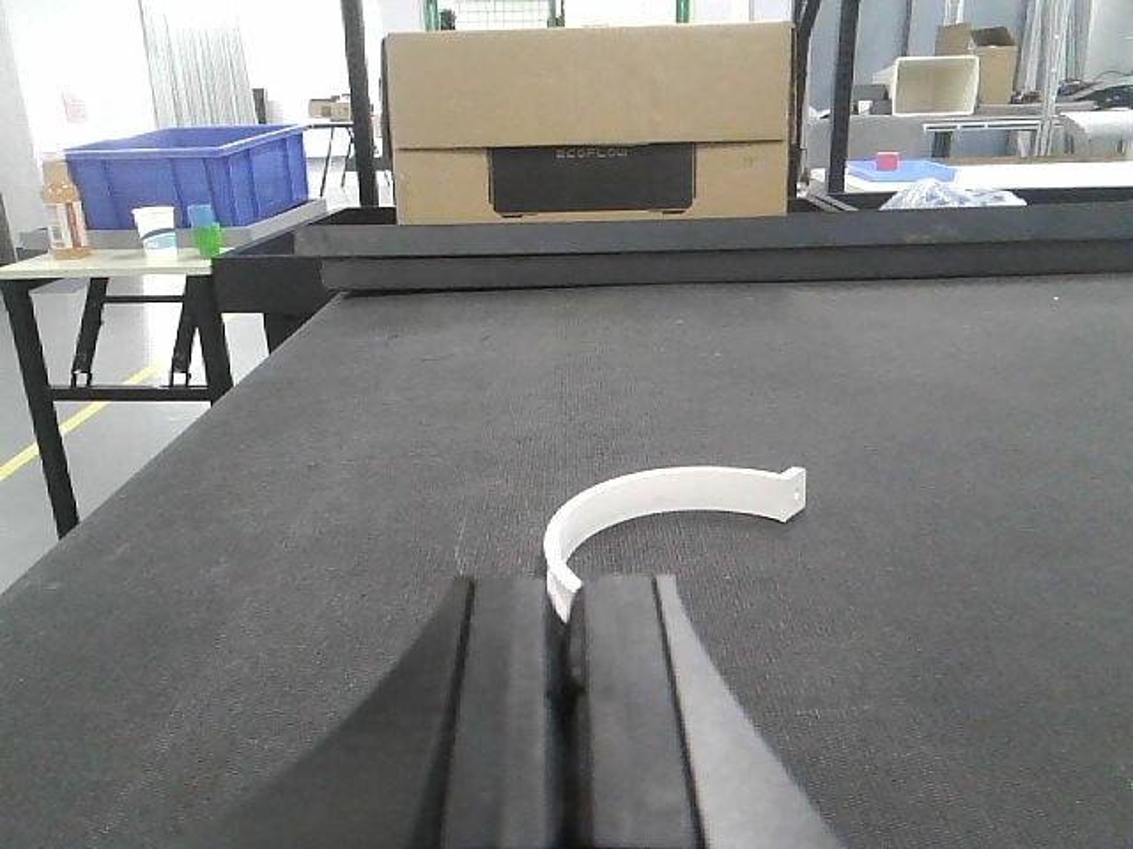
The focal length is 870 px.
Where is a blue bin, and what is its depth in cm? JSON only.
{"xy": [238, 168], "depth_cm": 163.8}
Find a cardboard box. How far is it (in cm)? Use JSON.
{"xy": [611, 122], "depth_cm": 101.0}
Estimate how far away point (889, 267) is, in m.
1.029
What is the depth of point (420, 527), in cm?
49.9
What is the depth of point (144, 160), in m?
1.603
